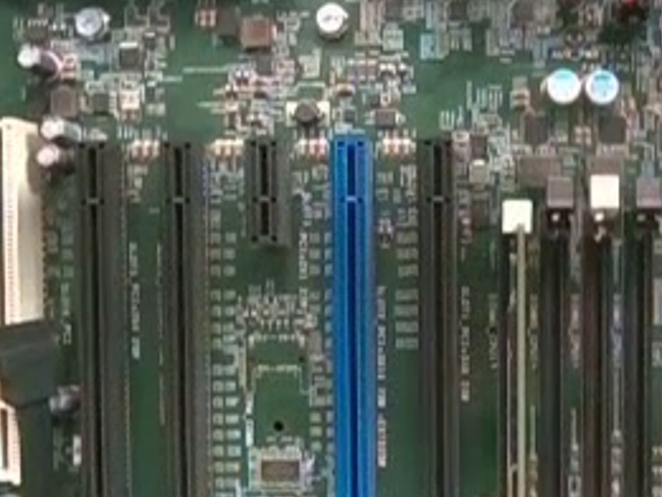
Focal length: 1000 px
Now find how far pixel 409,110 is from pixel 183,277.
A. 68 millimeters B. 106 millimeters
A
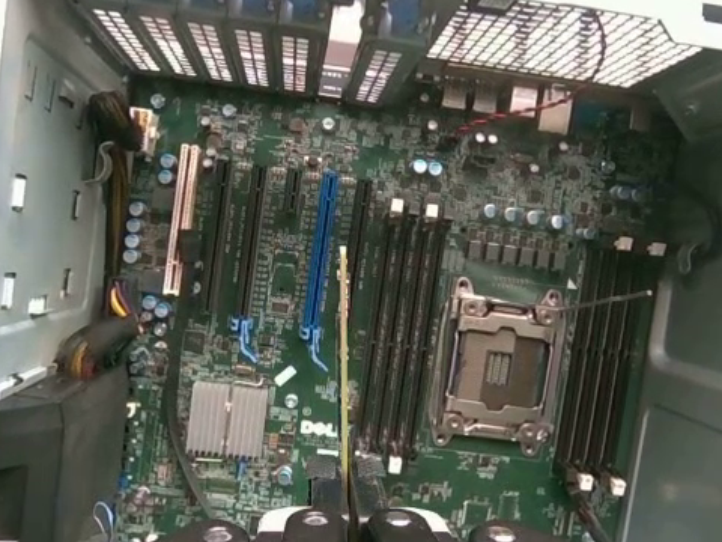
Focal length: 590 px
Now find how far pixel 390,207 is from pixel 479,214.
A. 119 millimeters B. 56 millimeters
B
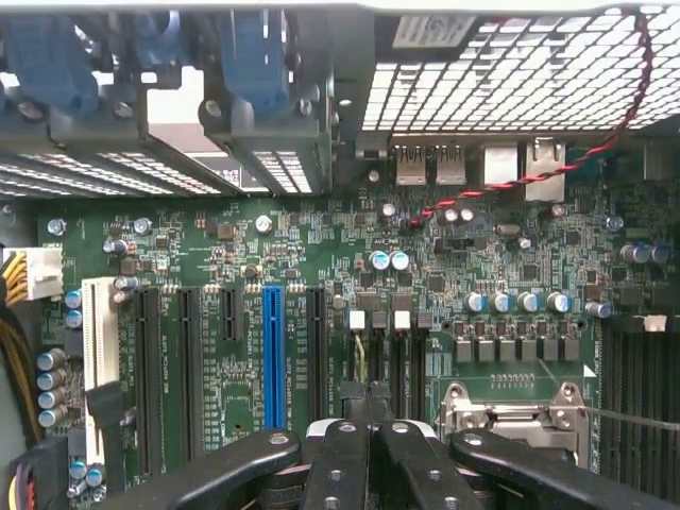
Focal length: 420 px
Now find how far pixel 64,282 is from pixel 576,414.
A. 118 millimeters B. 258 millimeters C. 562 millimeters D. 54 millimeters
B
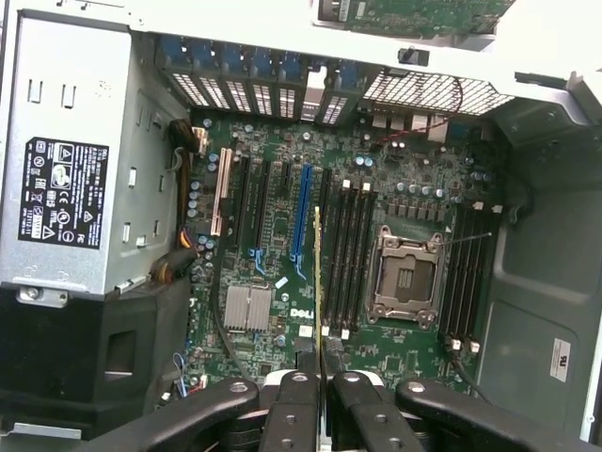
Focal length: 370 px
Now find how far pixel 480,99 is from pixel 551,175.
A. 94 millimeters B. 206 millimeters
A
